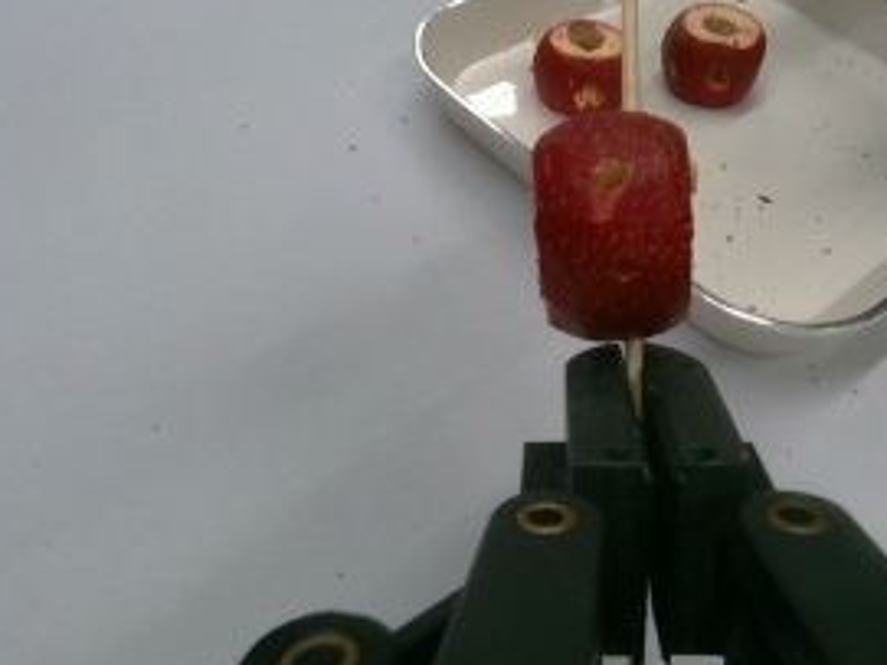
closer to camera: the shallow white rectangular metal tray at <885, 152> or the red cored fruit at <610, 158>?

The red cored fruit, it seems.

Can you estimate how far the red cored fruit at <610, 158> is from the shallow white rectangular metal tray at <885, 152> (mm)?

Looks like 168 millimetres.

